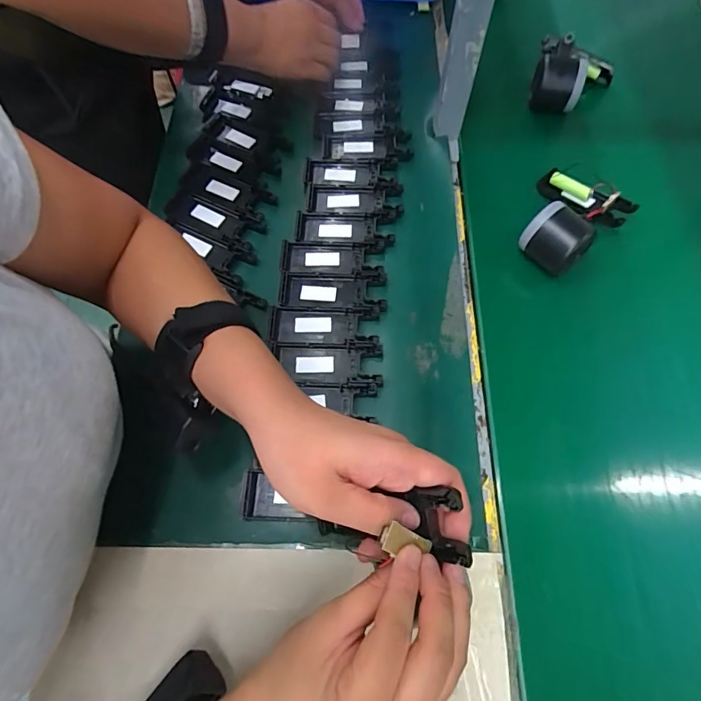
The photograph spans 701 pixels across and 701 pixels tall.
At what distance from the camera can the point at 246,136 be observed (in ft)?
1.78

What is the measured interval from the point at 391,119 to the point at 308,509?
0.49 meters

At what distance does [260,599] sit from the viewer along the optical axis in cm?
34.9

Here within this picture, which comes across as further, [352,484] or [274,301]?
[274,301]

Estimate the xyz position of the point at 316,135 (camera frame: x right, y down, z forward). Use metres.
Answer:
(-0.041, -0.261, 0.549)

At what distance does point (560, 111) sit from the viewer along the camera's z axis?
23.39 inches

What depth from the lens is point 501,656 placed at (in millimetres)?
332

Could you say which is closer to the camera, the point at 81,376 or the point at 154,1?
the point at 81,376

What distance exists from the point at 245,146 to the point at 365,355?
1.016 feet

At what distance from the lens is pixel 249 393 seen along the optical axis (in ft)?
0.88

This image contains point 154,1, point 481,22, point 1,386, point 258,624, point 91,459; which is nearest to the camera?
point 1,386

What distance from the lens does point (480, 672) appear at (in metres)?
0.33

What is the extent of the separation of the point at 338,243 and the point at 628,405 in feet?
1.85

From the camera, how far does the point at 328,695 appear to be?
0.653 feet

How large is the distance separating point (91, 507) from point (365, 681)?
0.18 meters

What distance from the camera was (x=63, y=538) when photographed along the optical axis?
0.24 meters

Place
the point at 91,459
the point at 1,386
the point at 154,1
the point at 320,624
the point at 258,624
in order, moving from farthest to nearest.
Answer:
the point at 154,1, the point at 258,624, the point at 91,459, the point at 320,624, the point at 1,386

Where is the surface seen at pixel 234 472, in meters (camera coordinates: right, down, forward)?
(-0.098, 0.104, 0.384)

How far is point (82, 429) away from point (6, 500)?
0.156ft

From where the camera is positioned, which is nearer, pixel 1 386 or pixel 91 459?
pixel 1 386

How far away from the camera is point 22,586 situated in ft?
0.72

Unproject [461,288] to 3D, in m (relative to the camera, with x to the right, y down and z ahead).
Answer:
(0.114, -0.064, 0.466)

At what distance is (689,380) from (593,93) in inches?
17.38
